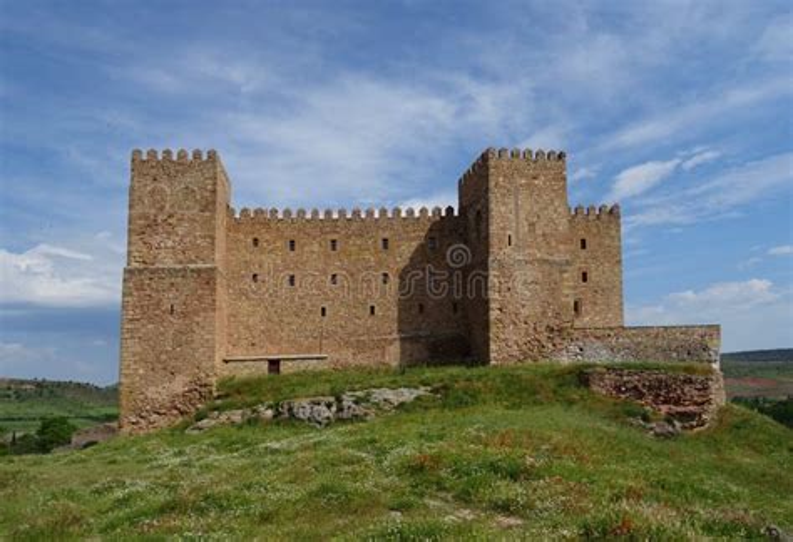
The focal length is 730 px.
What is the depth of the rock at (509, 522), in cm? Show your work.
Edges: (495, 521), (524, 522)
Physical size ≈ 38.9 cm
Apparent size = √((524 - 495)² + (522 - 521)²) = 29 px
Distance = focal length · physical size / apparent size = 730 · 38.9 / 29 = 979.2 cm
